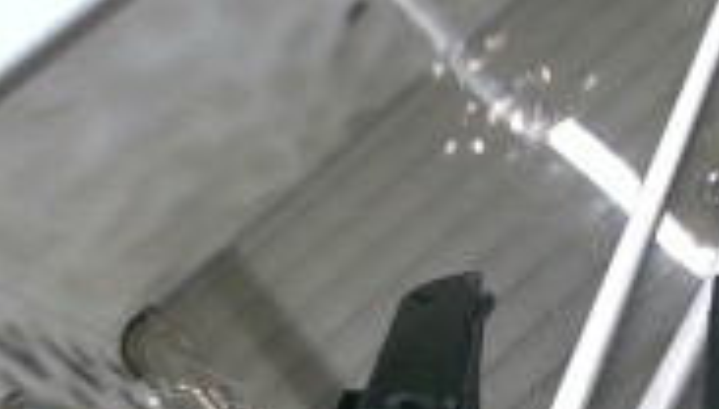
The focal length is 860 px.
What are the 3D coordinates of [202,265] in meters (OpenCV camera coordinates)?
(-0.037, 0.015, 0.218)

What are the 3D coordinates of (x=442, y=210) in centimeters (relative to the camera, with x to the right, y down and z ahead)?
(2.0, 0.1, 20.4)

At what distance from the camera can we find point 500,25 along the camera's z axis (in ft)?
0.714

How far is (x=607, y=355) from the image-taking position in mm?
177

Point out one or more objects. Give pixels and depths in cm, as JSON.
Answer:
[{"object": "chopsticks", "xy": [697, 104], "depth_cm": 19.3}]

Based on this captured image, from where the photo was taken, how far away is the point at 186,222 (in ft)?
0.671

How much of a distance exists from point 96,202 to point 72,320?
31mm

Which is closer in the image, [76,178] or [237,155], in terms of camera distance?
[76,178]

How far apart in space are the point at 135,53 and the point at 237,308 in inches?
2.74

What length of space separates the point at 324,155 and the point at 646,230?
0.081 meters

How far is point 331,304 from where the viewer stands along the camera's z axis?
204mm

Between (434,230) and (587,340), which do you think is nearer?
(587,340)

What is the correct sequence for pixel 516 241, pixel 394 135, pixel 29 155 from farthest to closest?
1. pixel 394 135
2. pixel 516 241
3. pixel 29 155

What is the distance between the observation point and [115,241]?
0.195 m

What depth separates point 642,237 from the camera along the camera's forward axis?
0.184m

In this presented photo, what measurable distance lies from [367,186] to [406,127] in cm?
1.8

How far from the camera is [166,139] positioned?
18.5cm

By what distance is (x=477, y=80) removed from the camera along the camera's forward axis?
214 millimetres
